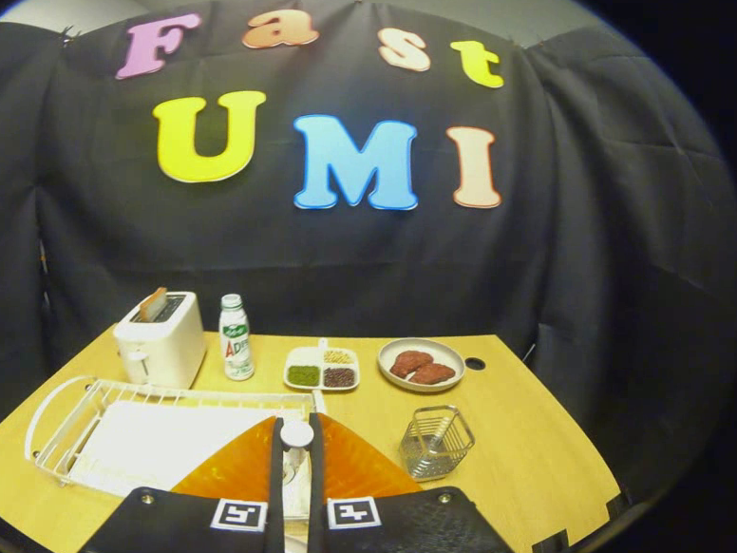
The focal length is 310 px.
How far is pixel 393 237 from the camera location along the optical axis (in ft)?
2.826

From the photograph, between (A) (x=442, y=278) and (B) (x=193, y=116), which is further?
(A) (x=442, y=278)

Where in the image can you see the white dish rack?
(66, 417)

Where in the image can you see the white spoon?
[296,436]

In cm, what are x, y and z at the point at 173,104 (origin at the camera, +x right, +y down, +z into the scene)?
(-50.0, -57.8, 61.5)

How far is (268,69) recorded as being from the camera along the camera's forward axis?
0.671 metres

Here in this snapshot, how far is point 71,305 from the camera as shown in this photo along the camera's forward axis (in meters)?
0.628

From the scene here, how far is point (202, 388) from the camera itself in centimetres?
48.4

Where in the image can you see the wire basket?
(436, 441)

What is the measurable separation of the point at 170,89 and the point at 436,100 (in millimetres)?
789

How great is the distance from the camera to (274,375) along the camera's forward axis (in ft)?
1.826

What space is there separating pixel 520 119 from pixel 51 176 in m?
1.571

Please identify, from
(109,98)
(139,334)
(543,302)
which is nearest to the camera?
(139,334)

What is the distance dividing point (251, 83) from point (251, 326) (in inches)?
31.73

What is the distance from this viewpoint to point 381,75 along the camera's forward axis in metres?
0.755

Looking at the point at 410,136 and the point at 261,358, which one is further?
the point at 410,136

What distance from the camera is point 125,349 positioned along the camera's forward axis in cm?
38.0

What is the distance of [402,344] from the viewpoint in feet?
2.253

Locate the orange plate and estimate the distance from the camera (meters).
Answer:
[246, 465], 0.083 meters

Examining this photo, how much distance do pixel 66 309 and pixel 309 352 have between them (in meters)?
0.816

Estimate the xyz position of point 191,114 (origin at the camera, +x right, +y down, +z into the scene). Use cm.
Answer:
(-44.6, -52.8, 64.1)
